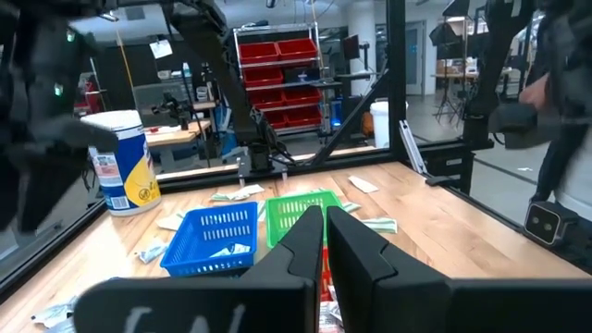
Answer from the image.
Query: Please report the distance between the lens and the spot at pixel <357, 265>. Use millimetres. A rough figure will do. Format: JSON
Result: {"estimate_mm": 71}
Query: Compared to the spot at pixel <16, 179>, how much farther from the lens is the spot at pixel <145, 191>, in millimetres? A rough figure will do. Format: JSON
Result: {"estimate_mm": 346}
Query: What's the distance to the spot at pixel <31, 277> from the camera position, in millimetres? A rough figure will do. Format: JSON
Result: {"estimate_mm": 448}
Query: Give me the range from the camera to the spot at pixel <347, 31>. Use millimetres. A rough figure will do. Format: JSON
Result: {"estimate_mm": 3731}
